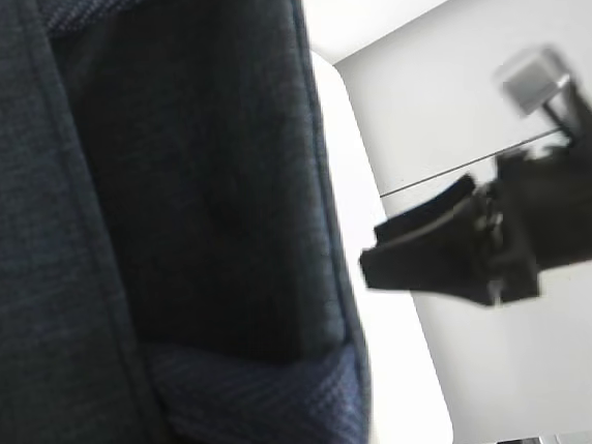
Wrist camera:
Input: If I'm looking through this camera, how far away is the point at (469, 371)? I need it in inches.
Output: 29.4 in
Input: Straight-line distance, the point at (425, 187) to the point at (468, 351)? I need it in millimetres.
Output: 248 mm
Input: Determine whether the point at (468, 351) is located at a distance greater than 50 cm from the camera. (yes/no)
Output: yes
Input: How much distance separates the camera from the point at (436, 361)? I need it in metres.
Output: 0.765 m
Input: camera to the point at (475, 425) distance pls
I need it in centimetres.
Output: 75.1 cm
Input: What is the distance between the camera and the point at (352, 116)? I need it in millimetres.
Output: 808 mm
